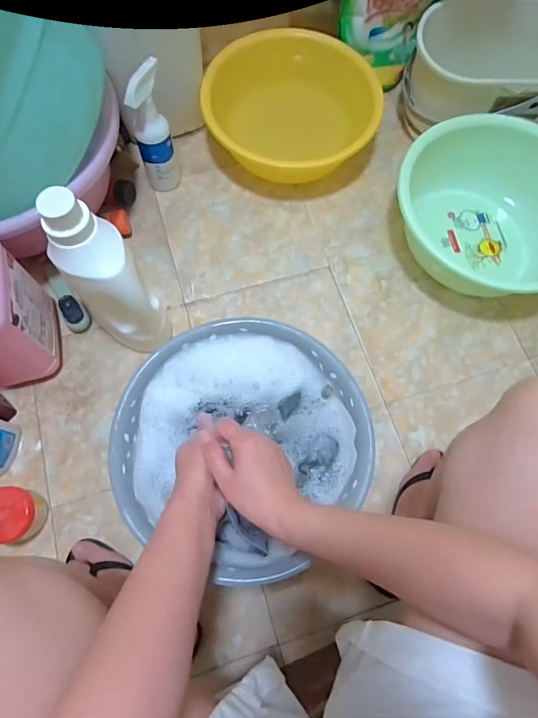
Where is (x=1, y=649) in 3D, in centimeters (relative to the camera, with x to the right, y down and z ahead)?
(-16.4, 17.8, 26.4)

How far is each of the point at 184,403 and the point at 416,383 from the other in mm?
418

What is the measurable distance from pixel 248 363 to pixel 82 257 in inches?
9.53

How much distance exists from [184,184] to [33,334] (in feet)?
1.299

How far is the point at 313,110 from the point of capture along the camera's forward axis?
763 mm

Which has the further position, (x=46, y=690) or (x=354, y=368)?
(x=354, y=368)

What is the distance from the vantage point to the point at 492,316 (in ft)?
2.606

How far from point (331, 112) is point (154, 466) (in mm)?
663

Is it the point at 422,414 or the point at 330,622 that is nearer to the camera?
the point at 330,622

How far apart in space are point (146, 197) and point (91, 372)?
34.5cm

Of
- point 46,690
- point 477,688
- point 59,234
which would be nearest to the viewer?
point 46,690

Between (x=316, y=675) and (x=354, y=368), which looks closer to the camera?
(x=316, y=675)

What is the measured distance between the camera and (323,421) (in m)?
0.519

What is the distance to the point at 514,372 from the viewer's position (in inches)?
29.75

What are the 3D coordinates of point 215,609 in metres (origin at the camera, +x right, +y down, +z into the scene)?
(-0.074, 0.348, 0.599)

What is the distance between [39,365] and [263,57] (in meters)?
0.627

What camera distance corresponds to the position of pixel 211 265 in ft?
2.585

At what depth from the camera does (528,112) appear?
30.08 inches

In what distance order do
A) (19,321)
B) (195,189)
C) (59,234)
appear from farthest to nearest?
1. (195,189)
2. (19,321)
3. (59,234)

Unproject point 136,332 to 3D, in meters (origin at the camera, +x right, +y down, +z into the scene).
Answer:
(-0.202, -0.040, 0.659)

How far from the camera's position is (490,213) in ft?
2.704

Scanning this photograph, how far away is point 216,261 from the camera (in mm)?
790

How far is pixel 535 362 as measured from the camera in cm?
77.4
